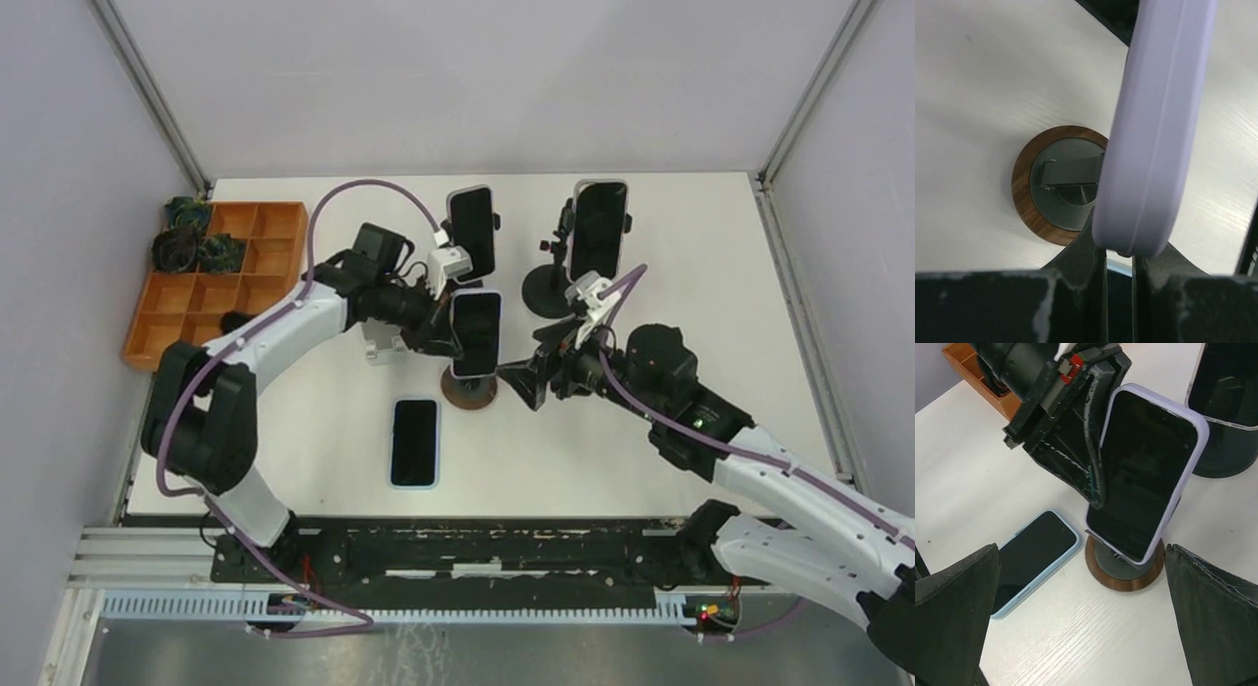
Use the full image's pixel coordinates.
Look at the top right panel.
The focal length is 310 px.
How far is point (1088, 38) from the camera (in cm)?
25.9
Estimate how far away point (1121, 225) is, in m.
0.067
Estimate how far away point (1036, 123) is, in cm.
24.1
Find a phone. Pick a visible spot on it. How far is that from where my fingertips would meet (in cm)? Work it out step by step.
Where the fingertips would meet: at (1121, 211), depth ≈ 14.9 cm
Phone: at (1154, 128), depth ≈ 6.5 cm
Ahead = object depth - fingertip depth = 6.5 - 14.9 = -8.4 cm
Right of the fingertips ≈ 0.8 cm
Down from the fingertips ≈ -2.8 cm
Total distance = √(ahead² + right² + down²) = √((-8.4)² + 0.8² + (-2.8)²) = 8.9 cm
